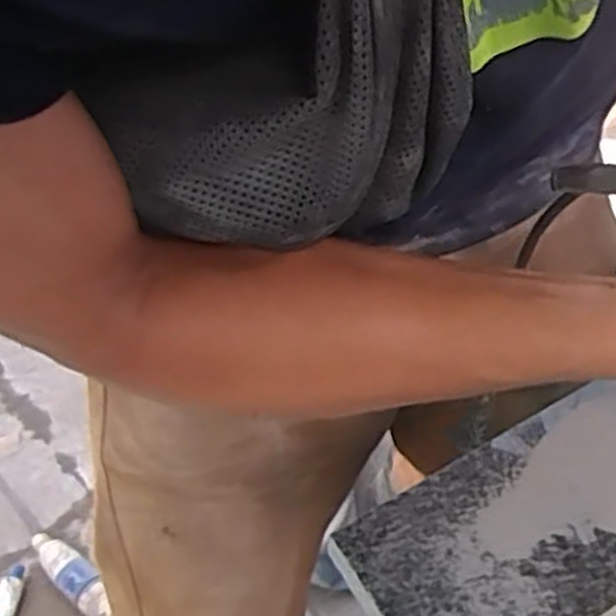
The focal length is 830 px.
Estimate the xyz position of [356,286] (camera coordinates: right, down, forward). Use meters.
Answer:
(0.020, -0.009, 0.336)

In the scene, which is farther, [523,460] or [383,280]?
[523,460]

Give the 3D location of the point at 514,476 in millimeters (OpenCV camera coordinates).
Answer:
(95, 78, 382)

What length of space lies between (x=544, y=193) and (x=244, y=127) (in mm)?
298

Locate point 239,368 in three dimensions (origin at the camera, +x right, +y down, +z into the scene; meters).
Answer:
(-0.026, 0.023, 0.322)

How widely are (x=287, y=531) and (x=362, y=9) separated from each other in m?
0.433

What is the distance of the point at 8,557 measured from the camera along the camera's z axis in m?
1.167

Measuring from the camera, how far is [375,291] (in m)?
0.335

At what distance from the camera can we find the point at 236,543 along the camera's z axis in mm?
562

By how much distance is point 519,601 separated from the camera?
341mm

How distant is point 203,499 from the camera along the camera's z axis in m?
0.538

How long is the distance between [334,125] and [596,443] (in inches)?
8.40

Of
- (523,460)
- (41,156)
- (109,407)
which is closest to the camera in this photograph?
(41,156)

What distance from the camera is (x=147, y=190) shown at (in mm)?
316

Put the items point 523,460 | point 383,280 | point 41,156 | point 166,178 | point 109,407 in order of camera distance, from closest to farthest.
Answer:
point 41,156, point 166,178, point 383,280, point 523,460, point 109,407

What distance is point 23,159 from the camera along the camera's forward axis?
26.0 cm

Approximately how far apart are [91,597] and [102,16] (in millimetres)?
969

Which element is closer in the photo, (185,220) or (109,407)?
(185,220)

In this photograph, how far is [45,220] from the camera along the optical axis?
273 millimetres

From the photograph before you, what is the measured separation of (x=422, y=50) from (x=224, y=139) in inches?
2.88

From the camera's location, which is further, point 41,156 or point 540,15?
point 540,15

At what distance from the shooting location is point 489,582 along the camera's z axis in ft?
1.140

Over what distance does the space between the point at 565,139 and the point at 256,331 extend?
11.27 inches
